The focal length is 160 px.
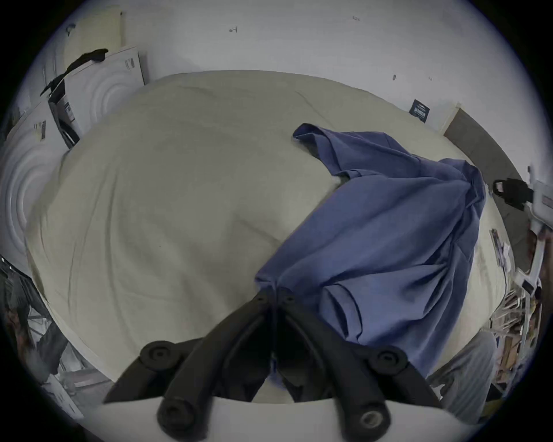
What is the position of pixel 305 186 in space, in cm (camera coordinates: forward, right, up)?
(17.9, 3.2, 4.0)

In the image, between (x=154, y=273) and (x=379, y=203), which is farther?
(x=379, y=203)

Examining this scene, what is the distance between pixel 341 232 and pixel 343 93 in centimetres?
63.0

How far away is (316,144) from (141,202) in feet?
0.806

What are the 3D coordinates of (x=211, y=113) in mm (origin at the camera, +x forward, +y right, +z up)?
(255, -125, 209)

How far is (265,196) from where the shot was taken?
0.545ft

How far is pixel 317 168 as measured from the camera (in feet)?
0.649

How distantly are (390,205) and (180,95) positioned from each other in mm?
566

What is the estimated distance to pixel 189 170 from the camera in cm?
17.4

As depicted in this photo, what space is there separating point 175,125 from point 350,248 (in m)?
0.337

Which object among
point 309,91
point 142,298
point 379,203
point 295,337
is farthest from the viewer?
point 309,91

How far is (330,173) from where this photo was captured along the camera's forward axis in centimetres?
19.8

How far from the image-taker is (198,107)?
271mm

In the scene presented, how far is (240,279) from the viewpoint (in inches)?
5.03

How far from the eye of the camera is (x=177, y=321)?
0.329ft

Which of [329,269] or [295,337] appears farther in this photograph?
[329,269]

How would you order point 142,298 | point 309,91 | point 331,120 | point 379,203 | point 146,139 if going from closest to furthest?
point 142,298 → point 379,203 → point 146,139 → point 331,120 → point 309,91

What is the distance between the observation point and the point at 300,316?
7.4cm

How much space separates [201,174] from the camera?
172 millimetres

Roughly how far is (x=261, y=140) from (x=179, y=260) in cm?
18.6

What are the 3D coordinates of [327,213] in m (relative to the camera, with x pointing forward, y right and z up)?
(0.161, 0.051, 0.009)

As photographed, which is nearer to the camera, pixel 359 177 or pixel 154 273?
pixel 154 273

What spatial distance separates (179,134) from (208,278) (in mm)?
236
